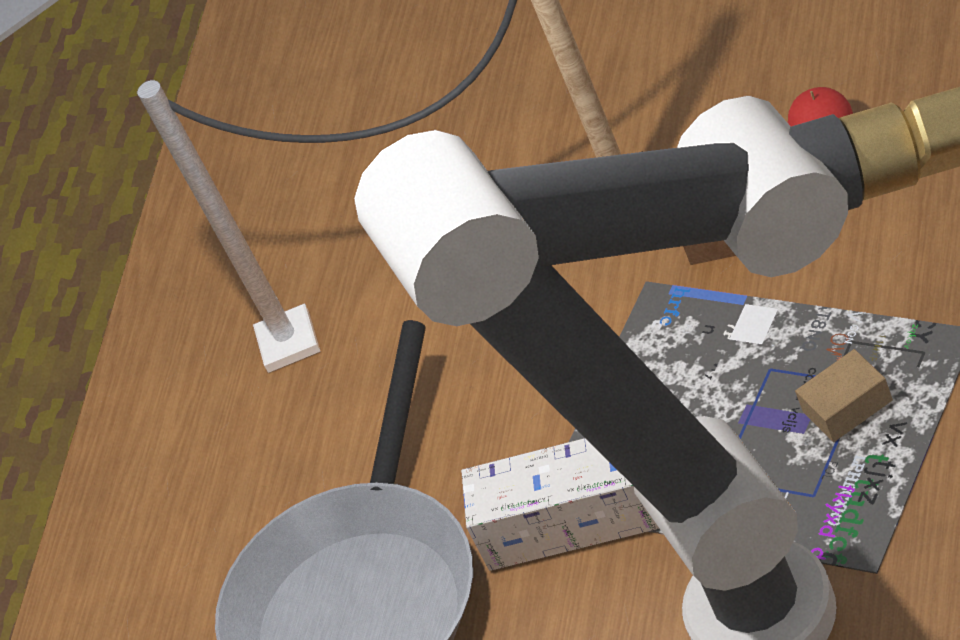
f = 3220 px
Prompt: depth check: the spot at column 14, row 494 vs the spot at column 524, row 526, which is farther
Answer in a sentence.
Response: Depth comparison of the spot at column 14, row 494 and the spot at column 524, row 526: the farther is the spot at column 14, row 494.

Prompt: distance camera the spot at column 524, row 383
(Unit: meters) Answer in a sentence.
Response: In this image, the depth of the spot at column 524, row 383 is roughly 2.99 m.

Prompt: What is the distance between the camera and the spot at column 346, row 566? (Unit: meters) Answer in a sentence.
Response: Judging by eye, the spot at column 346, row 566 is 2.91 m from the camera.

Prompt: Depth of the box at pixel column 549, row 504 from the viewer? (Unit: meters) Answer in a sentence.
Response: The z-distance from the camera to the box at pixel column 549, row 504 is 2.79 m.

